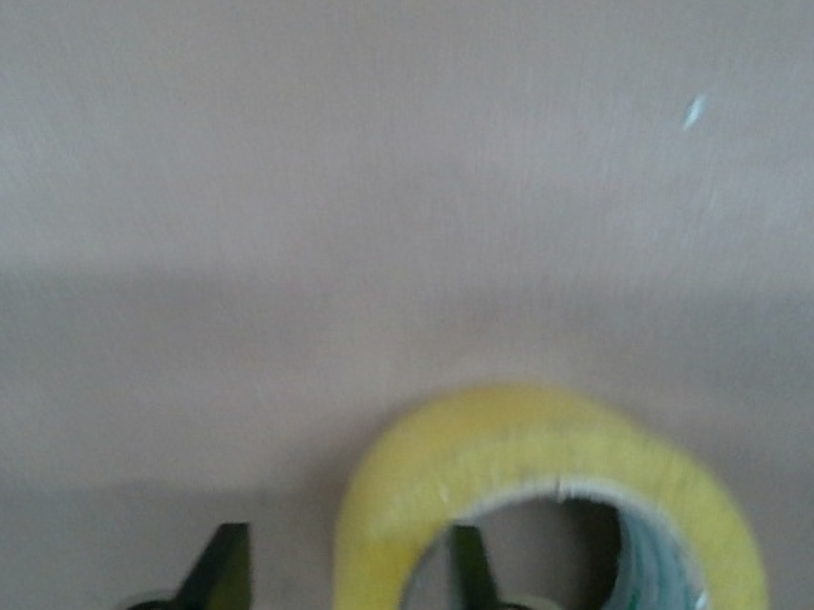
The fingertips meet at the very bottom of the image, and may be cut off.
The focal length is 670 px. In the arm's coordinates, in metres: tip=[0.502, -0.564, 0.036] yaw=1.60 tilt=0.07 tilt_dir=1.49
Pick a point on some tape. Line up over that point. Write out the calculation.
Tape: pixel (484, 448)
Spot straight below the gripper: (347, 587)
Error right in the picture ≈ 0.032 m
Error up in the picture ≈ 0.037 m
Picture right, in the arm's axes = (cos(yaw), sin(yaw)) = (cos(1.60), sin(1.60)) = (-0.029, 1.000)
Picture up, in the arm's axes = (-sin(yaw), cos(yaw)) = (-1.000, -0.029)
Move = error right · picture right + error up · picture up = 0.032 · (-0.029, 1.000) + 0.037 · (-1.000, -0.029) = (-0.038, 0.031) m
New position = tip + move = (0.502, -0.564) + (-0.038, 0.031) = (0.464, -0.533) m
Length of the move = √((-0.038)² + 0.031²) = 0.049 m
Lined up before the move (within 0.02 m)? 0.049 ≥ 0.02, so no
